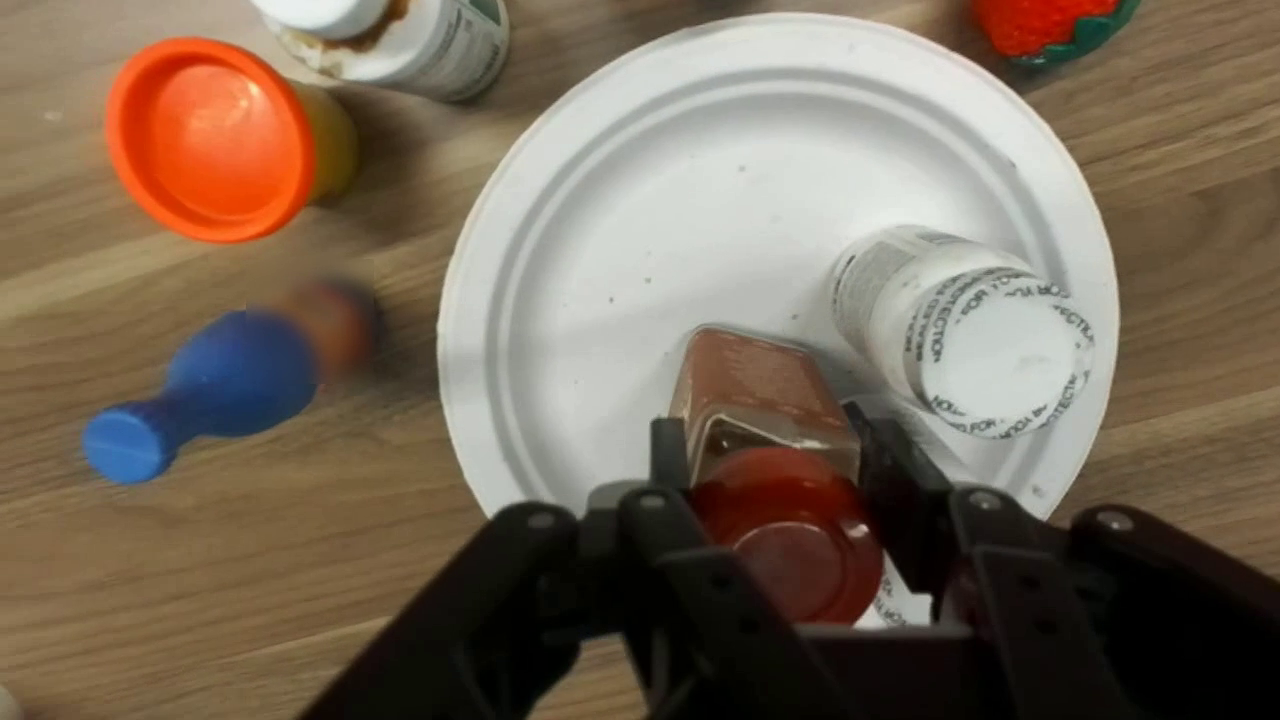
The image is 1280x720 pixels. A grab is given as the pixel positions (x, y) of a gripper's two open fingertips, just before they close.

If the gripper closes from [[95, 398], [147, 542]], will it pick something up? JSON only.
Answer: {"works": false, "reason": "misses"}

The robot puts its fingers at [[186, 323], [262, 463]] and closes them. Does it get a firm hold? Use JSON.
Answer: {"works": true}

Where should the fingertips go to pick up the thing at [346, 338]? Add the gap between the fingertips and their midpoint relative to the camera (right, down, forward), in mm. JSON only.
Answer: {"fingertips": [[176, 335], [262, 450]], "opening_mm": 34, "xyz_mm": [-104, 7, 180]}

